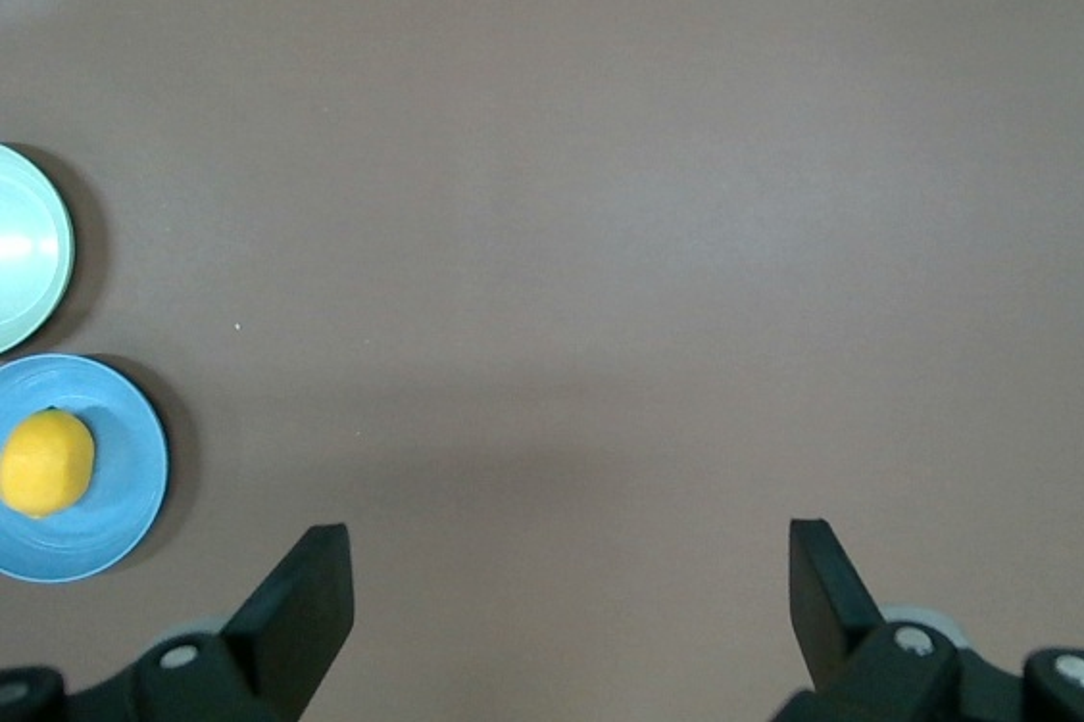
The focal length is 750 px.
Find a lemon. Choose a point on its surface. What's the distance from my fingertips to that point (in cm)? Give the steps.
Where the fingertips would meet: pixel (570, 534), depth ≈ 16.4 cm
Lemon: pixel (49, 452), depth ≈ 61.2 cm
Forward = object depth - fingertip depth = 61.2 - 16.4 = 44.8 cm
Right of the fingertips ≈ -46.4 cm
Down from the fingertips ≈ 9.7 cm
Total distance = √(forward² + right² + down²) = √(44.8² + (-46.4)² + 9.7²) = 65.2 cm
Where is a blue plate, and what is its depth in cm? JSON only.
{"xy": [91, 534], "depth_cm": 65.6}
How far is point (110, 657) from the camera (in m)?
0.666
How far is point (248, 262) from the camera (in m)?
0.668
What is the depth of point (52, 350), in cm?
67.0
